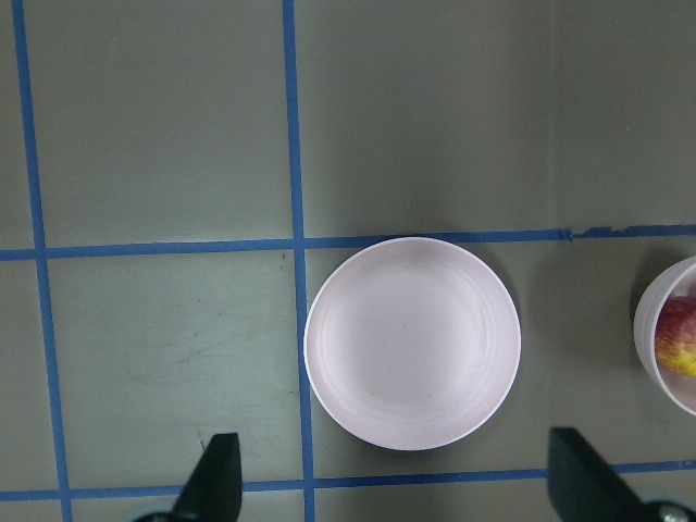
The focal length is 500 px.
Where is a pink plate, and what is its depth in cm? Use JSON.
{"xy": [411, 331], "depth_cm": 48.3}
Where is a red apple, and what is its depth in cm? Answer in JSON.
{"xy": [675, 332], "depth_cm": 43.1}
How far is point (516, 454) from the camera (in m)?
0.503
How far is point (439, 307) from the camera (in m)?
0.481
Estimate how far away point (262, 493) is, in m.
0.500
